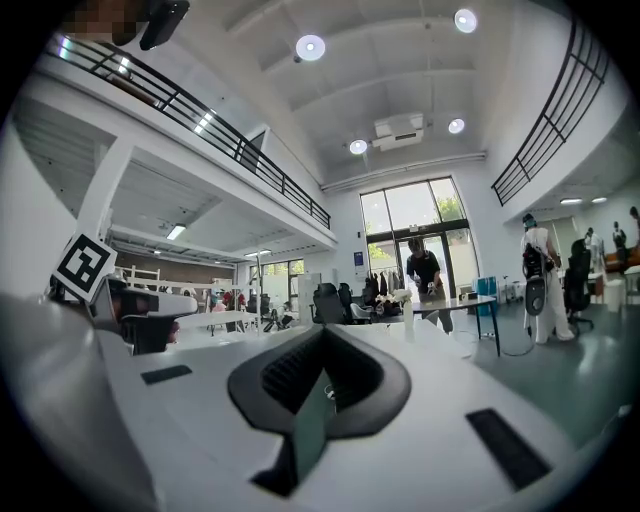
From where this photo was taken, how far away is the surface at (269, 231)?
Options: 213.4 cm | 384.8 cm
384.8 cm
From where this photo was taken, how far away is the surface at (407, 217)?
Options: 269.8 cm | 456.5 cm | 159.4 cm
456.5 cm
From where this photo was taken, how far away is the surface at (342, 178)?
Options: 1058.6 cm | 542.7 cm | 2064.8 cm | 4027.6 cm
542.7 cm
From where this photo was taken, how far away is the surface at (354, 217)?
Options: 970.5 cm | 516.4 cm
516.4 cm
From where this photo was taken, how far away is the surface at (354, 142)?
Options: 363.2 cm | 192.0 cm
363.2 cm
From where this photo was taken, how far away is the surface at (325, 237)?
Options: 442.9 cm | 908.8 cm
442.9 cm
